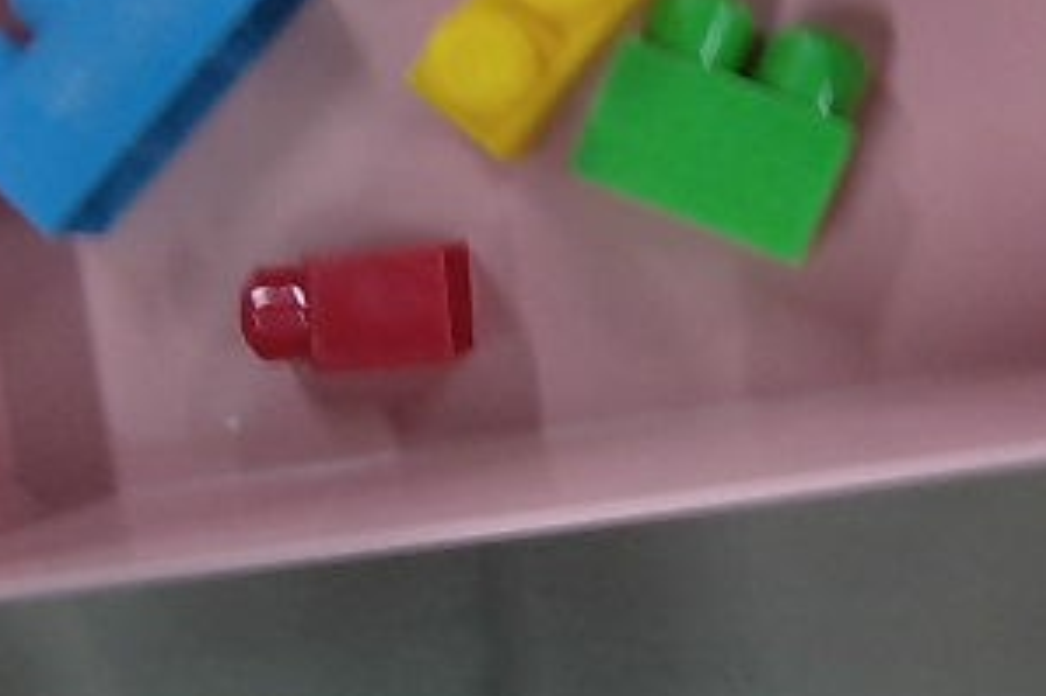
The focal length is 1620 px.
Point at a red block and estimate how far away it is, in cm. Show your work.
Location: (386, 309)
Edge pixels: (242, 323), (471, 300)
Apparent size = sqrt((471 - 242)^2 + (323 - 300)^2) = 230 px
Actual size ≈ 5.9 cm
Distance from the camera = focal length * actual size / apparent size = 1620 * 5.9 / 230 = 41.6 cm
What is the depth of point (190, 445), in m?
0.451
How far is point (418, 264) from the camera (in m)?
0.413
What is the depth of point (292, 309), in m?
0.418
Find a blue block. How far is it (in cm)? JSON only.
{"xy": [145, 29], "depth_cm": 40.8}
